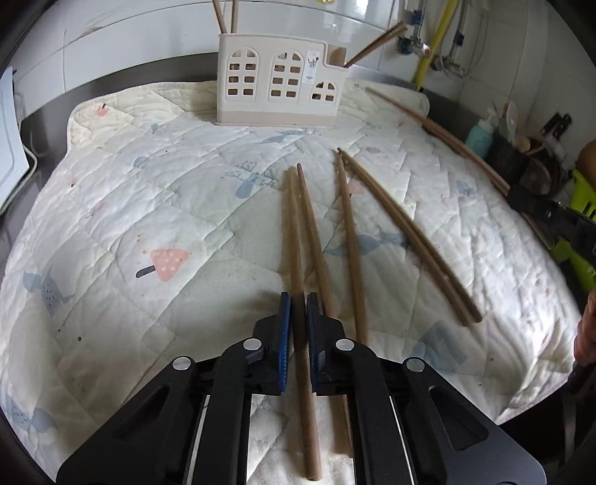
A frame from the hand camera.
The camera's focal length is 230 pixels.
Query: Which has the larger depth value, the quilted mat seen at x=149, y=187 or the spot at pixel x=432, y=109?
Result: the spot at pixel x=432, y=109
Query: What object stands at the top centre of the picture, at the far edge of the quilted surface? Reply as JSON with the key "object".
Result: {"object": "white plastic utensil holder"}
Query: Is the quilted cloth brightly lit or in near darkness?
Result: Brightly lit
Query: What's the z-distance of the holder seen at x=278, y=90 from the camera?
Result: 272 mm
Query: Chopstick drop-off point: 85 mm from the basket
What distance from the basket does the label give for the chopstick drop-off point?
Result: The label gives a distance of 85 mm.
Query: What's the distance between the holder seen at x=278, y=90 and the wooden chopstick seen at x=292, y=231?
Result: 233 mm
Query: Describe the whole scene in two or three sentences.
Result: A black gripper reaches over a white quilted cloth printed with small pictures, where several brown wooden sticks are lying. A white plastic basket with more sticks in it stands at the back, near a white tiled wall. Bottles, other household items and a second dark gripper can be seen on the right.
